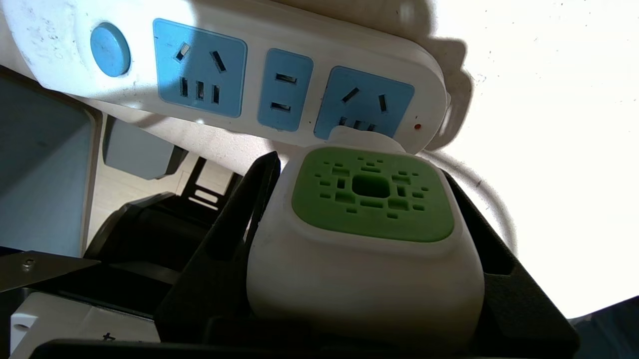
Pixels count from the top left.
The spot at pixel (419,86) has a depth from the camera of 0.142 m.
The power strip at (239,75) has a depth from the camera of 0.144 m.
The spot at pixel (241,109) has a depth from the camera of 0.156 m.
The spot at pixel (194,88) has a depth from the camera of 0.150 m.
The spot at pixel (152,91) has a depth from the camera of 0.154 m.
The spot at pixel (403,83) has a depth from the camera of 0.142 m.
